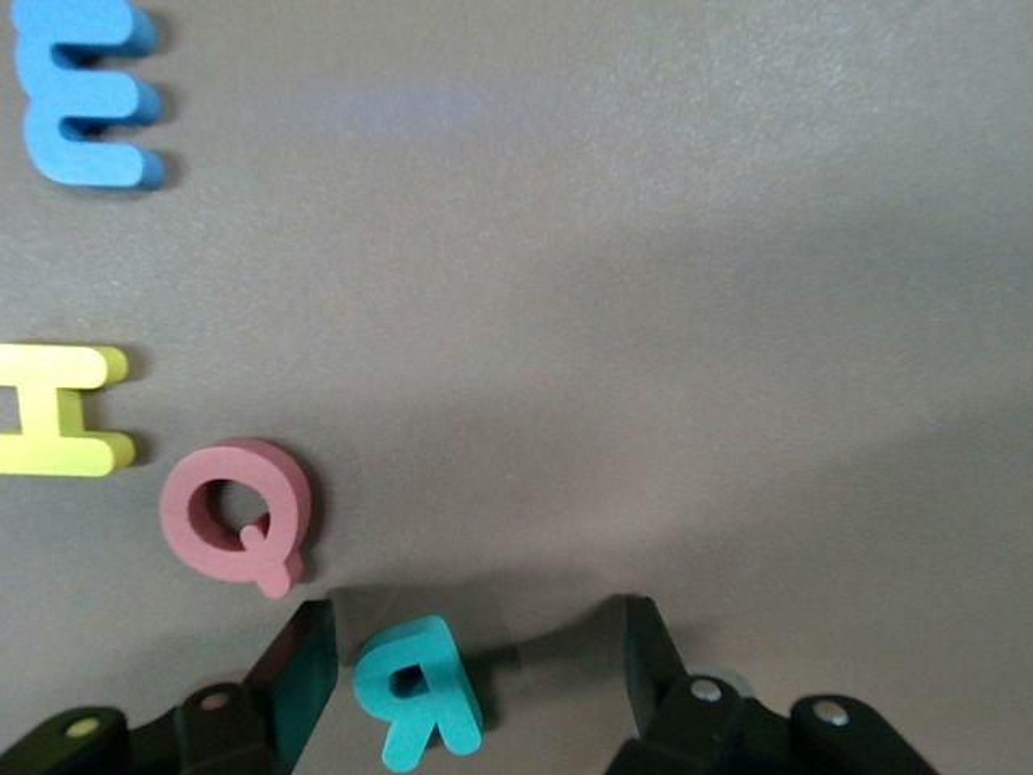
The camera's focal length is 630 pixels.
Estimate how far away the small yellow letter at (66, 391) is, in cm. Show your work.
Physical size ~ 2.9 cm
Edge pixels: (66, 346), (66, 475)
Apparent size = 475 - 346 = 129 px
Distance from the camera = focal length * physical size / apparent size = 630 * 2.9 / 129 = 14.2 cm
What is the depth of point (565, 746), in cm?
15.8
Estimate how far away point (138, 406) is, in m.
0.143
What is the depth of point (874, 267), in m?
0.137
